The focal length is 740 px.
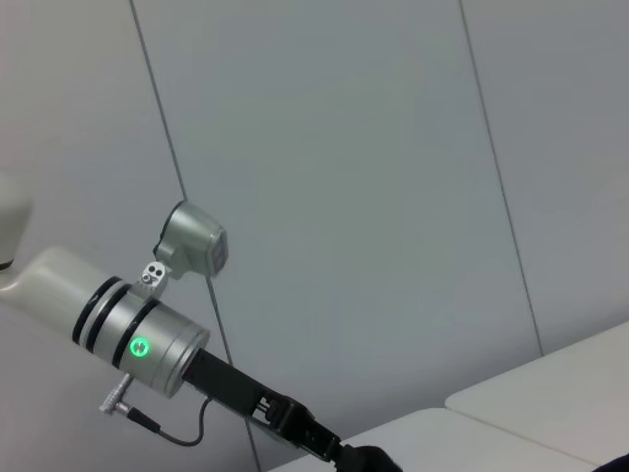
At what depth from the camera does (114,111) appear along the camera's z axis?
79.4 cm

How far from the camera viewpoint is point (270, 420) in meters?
0.537

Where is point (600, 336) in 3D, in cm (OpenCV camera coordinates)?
(36.2, 12.7, 96.0)

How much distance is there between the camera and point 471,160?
939mm

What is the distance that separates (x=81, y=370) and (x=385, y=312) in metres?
0.358

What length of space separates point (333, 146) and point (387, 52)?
133 mm

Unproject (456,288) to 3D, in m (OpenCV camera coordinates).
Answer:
(0.179, 0.066, 0.947)

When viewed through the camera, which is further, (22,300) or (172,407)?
(172,407)

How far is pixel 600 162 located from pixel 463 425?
0.428 meters

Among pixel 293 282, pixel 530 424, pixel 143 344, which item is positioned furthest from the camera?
pixel 293 282

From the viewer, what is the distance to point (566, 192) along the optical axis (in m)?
0.988

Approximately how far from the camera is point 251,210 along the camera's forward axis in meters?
0.852

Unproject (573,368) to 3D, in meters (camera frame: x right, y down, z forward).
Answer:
(0.296, 0.151, 0.869)

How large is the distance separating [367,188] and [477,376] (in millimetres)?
286

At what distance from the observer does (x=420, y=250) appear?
36.46 inches

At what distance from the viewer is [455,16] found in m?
0.916

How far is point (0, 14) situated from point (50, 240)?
235 millimetres

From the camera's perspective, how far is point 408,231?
0.918 metres

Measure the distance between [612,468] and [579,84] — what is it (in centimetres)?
54.2

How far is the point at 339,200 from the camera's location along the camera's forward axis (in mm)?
886

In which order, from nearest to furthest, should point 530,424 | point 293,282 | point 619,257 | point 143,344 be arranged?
point 143,344, point 530,424, point 293,282, point 619,257

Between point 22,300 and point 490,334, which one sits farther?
point 490,334
